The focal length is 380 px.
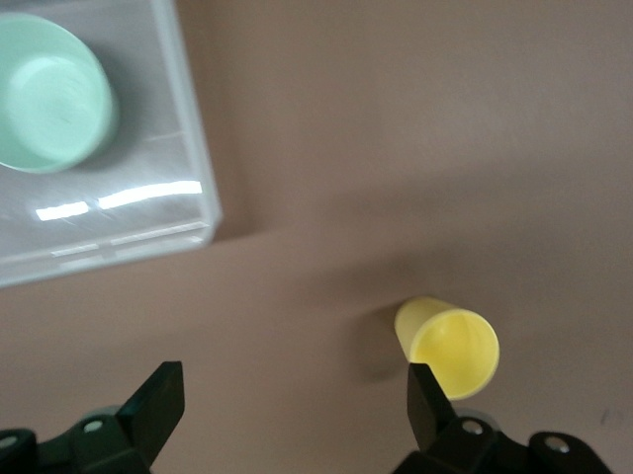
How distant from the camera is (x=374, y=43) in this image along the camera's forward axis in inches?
14.25

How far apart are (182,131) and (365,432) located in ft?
1.18

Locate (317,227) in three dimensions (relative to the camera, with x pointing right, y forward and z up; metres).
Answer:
(-0.002, 0.380, 0.013)

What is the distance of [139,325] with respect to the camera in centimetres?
37.7

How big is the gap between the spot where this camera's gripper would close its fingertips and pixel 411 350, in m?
0.18

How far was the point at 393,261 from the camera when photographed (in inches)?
15.36

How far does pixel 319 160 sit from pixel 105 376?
0.996 feet

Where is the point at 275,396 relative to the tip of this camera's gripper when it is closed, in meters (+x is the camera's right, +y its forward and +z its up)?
(-0.036, 0.233, -0.099)

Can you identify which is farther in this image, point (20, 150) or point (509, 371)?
point (509, 371)

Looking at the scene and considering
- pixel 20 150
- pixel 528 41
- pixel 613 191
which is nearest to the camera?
pixel 20 150

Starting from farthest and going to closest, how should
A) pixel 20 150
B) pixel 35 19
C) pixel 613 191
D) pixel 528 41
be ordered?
pixel 613 191, pixel 528 41, pixel 20 150, pixel 35 19

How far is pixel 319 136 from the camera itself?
36.9 centimetres

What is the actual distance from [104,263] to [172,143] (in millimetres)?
133

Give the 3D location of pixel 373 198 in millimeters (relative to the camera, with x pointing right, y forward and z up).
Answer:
(53, 381, 42)

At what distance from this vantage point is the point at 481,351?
0.34 metres

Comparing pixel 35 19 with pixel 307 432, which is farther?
pixel 307 432

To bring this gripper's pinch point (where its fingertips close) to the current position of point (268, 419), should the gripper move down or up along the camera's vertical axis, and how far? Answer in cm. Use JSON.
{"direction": "down", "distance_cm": 12.5}

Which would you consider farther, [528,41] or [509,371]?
[509,371]

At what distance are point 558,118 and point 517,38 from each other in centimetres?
9.0

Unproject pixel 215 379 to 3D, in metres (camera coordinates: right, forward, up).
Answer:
(-0.107, 0.390, -0.142)

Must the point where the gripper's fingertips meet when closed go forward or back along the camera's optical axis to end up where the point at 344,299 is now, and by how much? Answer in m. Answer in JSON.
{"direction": "forward", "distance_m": 0.227}

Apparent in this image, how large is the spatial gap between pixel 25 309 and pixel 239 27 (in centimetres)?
33.7

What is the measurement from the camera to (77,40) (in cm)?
31.3

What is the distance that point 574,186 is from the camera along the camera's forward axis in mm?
396

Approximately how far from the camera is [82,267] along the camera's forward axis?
1.199ft

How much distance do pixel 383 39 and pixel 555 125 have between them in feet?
0.64

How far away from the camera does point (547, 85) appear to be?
38.1cm
